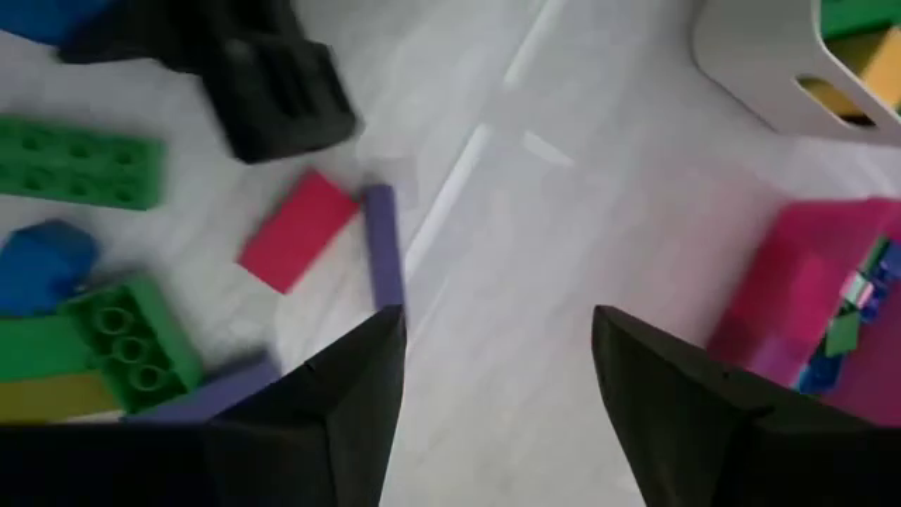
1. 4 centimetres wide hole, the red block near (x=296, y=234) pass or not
Yep
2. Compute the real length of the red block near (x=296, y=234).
6.0 centimetres
